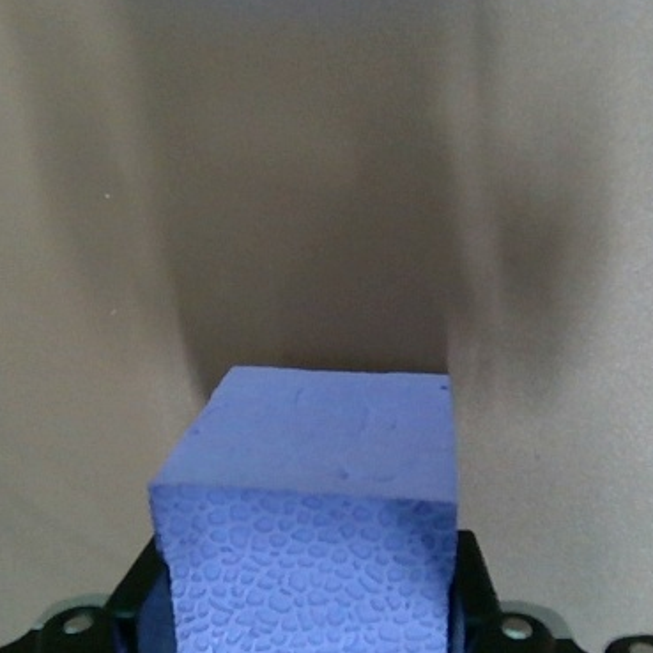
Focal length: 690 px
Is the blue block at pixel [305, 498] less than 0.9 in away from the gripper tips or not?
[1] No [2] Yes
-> 1
